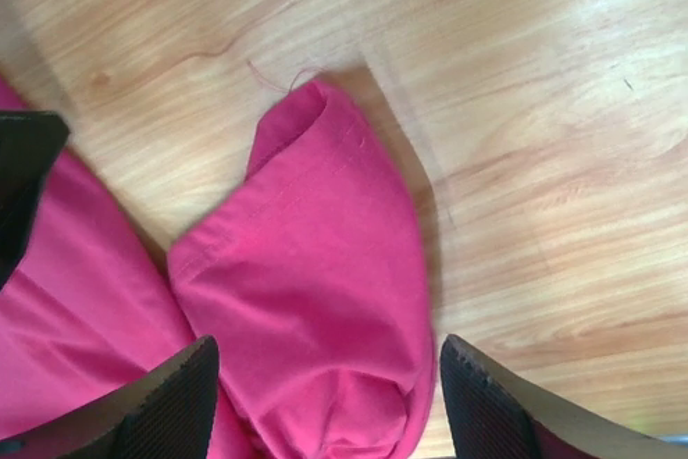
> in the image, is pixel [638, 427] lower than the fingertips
Yes.
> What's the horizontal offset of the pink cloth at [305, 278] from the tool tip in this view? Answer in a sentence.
To line the gripper up with the pink cloth at [305, 278], it needs to move 13 millimeters to the left.
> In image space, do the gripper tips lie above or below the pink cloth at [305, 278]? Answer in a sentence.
In the shot, the gripper tips are below the pink cloth at [305, 278].
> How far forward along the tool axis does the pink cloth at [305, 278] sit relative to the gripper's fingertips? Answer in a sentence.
The remaining forward travel before the fingers are even with the pink cloth at [305, 278] is 85 millimeters.
